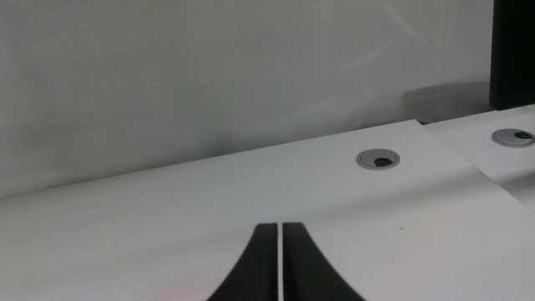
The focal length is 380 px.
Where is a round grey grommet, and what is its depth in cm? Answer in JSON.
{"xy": [378, 159], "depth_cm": 52.2}
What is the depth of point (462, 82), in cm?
67.0
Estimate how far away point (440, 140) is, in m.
0.547
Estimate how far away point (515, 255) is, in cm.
34.4
